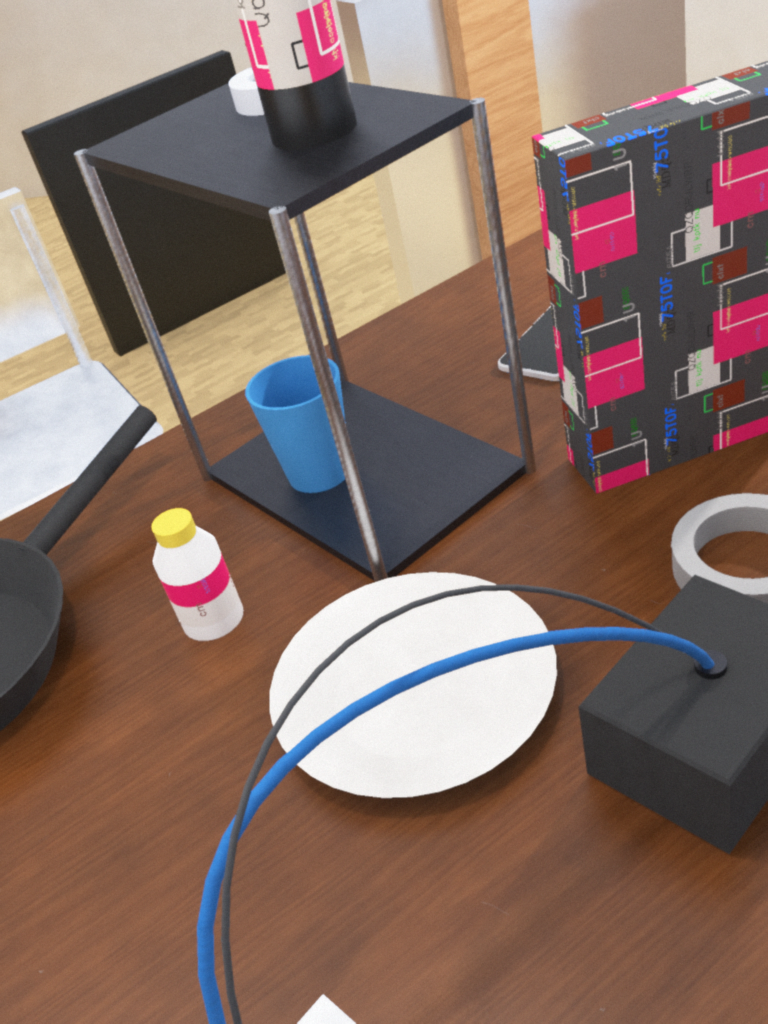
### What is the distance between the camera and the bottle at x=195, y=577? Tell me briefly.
77.1 cm, roughly.

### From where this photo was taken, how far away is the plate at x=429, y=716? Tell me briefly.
The plate at x=429, y=716 sits about 70.4 cm away.

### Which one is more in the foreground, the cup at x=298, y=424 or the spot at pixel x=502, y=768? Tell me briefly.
Looks like the spot at pixel x=502, y=768.

